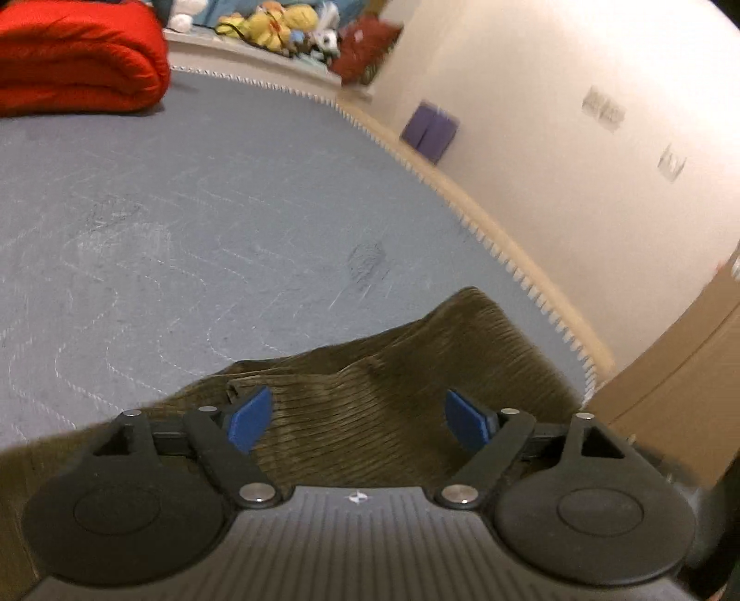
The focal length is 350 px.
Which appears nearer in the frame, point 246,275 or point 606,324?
point 246,275

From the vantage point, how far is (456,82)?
1.32 meters

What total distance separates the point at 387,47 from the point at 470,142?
1.862 feet

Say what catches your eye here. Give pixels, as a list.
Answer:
- pants [393, 393]

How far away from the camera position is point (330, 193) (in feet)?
2.32

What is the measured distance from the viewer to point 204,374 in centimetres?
30.8

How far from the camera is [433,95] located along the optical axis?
1419mm

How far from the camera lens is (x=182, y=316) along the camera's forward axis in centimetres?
33.8

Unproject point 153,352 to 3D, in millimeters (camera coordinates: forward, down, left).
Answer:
(293, 41, 204)

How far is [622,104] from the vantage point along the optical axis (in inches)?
32.66

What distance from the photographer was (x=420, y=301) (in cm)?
58.4

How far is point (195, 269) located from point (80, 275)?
149mm

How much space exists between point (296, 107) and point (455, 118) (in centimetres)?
72.5

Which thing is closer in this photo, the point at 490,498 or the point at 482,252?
the point at 490,498

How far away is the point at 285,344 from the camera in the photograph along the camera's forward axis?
15.12 inches

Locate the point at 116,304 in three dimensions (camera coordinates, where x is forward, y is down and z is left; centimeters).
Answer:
(30.0, -0.6, 26.0)

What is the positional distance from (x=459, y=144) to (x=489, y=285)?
0.91m

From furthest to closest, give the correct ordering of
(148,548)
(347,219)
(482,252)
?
(482,252) → (347,219) → (148,548)
